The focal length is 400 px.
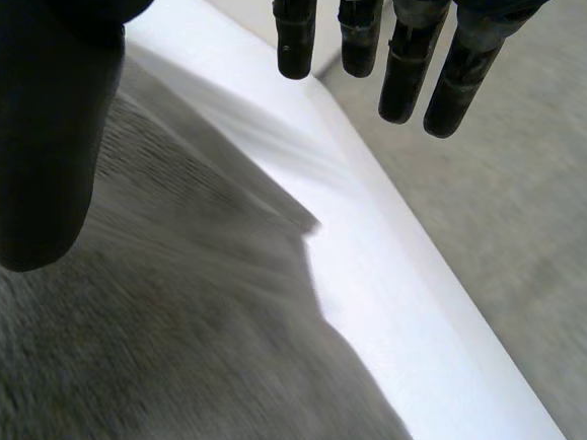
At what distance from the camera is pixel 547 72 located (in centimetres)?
61.6

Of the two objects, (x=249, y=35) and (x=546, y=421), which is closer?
(x=546, y=421)

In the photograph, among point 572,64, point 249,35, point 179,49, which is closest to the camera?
point 179,49

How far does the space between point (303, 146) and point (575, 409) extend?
1.631 ft

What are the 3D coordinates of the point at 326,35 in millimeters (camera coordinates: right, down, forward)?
(69, -382, 830)

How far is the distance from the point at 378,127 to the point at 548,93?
285 mm

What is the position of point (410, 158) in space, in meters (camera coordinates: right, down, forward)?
(0.214, -0.113, 0.741)

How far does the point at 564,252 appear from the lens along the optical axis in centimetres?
56.5

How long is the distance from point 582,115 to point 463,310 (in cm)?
32.6

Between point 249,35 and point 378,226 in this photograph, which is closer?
point 378,226

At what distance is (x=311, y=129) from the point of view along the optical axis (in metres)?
0.63

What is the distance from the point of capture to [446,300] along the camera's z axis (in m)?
0.56

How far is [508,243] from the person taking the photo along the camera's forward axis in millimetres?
612

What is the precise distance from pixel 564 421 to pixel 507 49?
0.56 metres

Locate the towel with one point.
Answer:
(162, 336)

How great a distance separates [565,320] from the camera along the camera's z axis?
0.55 metres

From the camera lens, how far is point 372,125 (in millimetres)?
806

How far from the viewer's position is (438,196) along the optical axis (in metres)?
0.69
